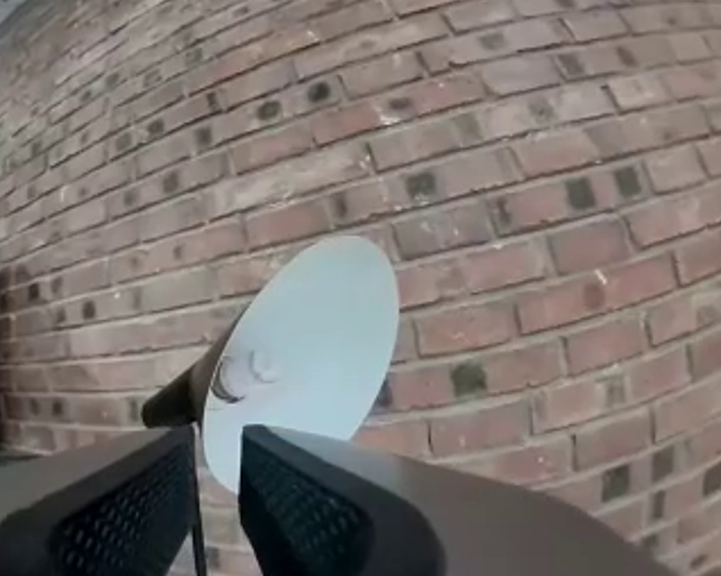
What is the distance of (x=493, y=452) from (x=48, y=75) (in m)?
1.124

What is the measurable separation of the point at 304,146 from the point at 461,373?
0.348 m

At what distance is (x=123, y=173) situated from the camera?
0.462 metres

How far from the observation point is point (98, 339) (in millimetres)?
443

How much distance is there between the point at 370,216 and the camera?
439 mm

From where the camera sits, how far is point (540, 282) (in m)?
0.425

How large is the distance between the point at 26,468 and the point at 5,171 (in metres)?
0.904

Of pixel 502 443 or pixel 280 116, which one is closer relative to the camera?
pixel 502 443

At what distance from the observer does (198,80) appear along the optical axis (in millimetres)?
466

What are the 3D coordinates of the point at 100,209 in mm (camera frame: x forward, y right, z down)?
(460, -433, -133)

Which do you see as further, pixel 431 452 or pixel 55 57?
pixel 55 57

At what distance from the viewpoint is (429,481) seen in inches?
3.19

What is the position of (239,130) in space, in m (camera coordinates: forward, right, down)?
(0.457, -0.168, -0.236)

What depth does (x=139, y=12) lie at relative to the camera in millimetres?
490

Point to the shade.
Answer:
[304, 352]

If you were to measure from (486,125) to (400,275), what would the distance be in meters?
0.226

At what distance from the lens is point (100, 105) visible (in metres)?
0.475
